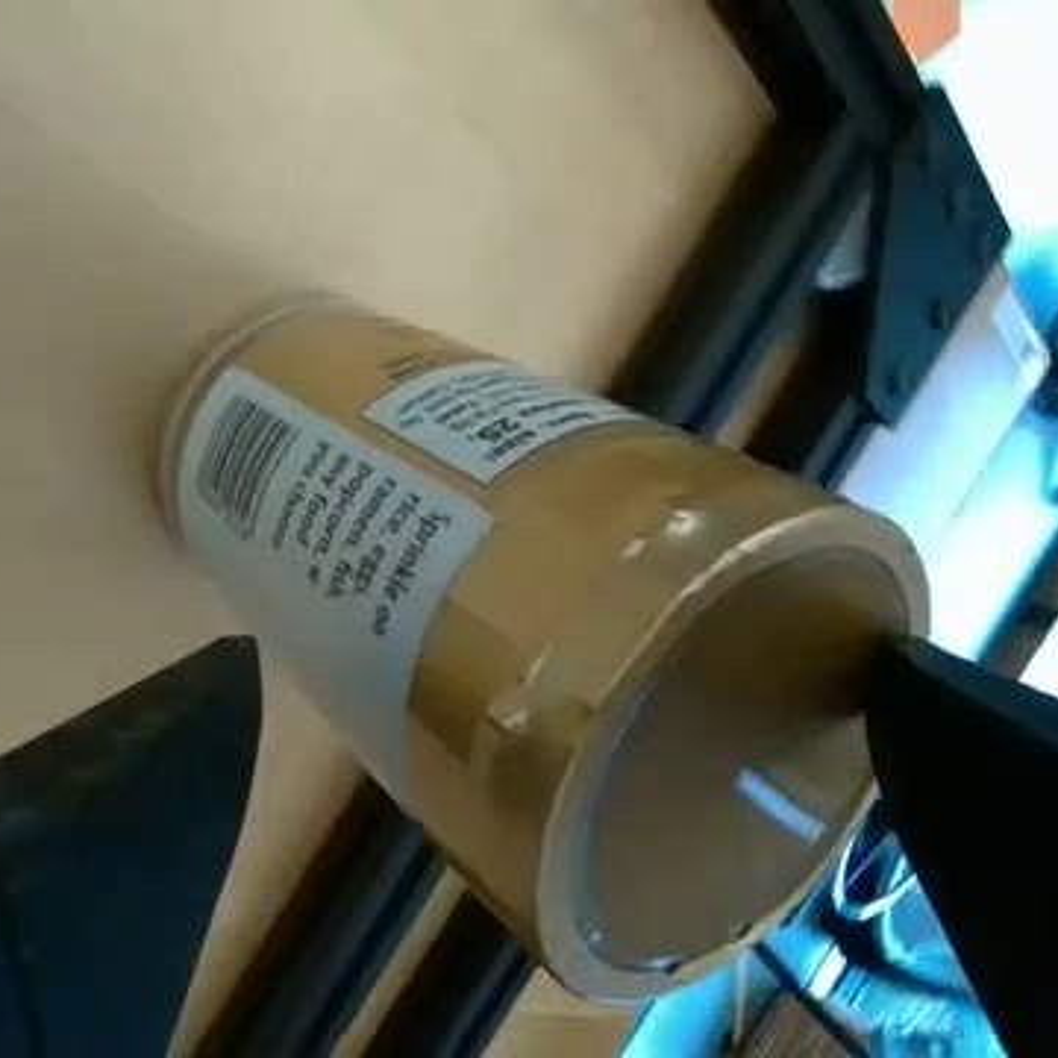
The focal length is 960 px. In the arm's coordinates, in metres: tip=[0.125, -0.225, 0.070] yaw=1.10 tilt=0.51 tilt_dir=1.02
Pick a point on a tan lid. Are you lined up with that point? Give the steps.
Tan lid: at (501, 633)
Where the gripper would land: (561, 699)
Gap right in the image ≈ -0.011 m
Gap up in the image ≈ 0.013 m
Image right, in the arm's axes = (cos(yaw), sin(yaw)) = (cos(1.10), sin(1.10)) = (0.454, 0.891)
Image up, in the arm's axes = (-sin(yaw), cos(yaw)) = (-0.891, 0.454)
Move = gap right × image right + gap up × image up = -0.011 × (0.454, 0.891) + 0.013 × (-0.891, 0.454) = (-0.017, -0.004) m
Target = tip + move = (0.125, -0.225) + (-0.017, -0.004) = (0.108, -0.229) m
Length of the move = √((-0.017)² + (-0.004)²) = 0.017 m
Lined up (within 0.02 m)? 0.017 < 0.02, so yes
